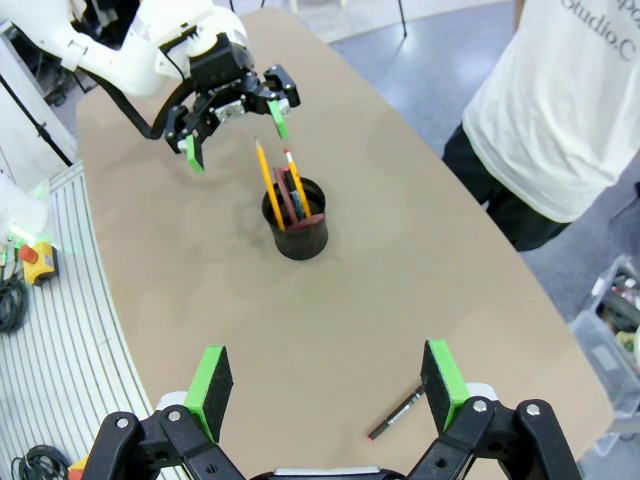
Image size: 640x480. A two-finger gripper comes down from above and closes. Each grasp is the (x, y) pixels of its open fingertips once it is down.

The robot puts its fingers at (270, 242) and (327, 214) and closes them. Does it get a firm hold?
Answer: Yes

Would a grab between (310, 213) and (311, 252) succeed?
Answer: Yes

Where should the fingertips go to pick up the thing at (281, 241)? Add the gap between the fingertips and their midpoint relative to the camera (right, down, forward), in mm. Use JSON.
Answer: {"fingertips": [[267, 236], [330, 225]], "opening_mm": 85, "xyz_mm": [-27, -25, 479]}

